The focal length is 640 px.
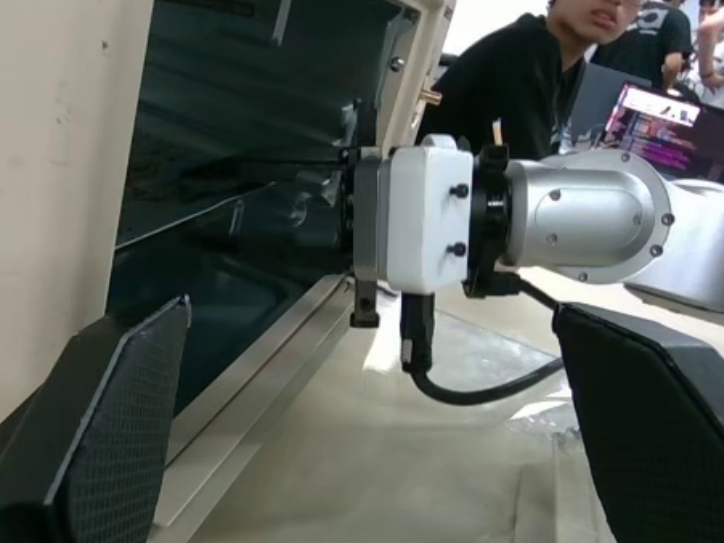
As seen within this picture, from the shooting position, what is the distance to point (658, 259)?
279 millimetres

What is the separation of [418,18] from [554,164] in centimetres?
11.7

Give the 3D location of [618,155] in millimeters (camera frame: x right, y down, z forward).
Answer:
(107, -49, 270)

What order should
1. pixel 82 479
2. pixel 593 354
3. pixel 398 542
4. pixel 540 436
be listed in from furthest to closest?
pixel 540 436 → pixel 398 542 → pixel 593 354 → pixel 82 479

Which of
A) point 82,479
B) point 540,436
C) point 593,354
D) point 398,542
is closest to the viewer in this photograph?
point 82,479

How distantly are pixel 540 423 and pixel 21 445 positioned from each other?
330 millimetres

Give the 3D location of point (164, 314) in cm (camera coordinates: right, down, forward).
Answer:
(-2.9, 0.6, 9.2)

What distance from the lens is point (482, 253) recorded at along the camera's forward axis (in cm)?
26.3

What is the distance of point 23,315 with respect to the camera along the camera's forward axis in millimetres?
113

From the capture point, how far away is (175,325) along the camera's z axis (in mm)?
96

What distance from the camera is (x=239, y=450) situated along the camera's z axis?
0.23 meters

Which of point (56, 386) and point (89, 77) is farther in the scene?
point (89, 77)

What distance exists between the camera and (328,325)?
0.32 metres

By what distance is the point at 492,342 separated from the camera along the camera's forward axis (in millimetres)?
422

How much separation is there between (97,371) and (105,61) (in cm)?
5.6

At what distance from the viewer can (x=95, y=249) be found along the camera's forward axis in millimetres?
113

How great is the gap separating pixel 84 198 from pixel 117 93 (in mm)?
19

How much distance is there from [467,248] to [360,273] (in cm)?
4.4

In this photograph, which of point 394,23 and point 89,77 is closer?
point 89,77

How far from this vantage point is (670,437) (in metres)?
0.07

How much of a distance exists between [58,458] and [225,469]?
0.561 feet

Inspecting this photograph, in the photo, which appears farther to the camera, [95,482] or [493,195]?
[493,195]

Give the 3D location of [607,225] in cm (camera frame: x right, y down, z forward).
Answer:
(9.9, -1.9, 26.3)
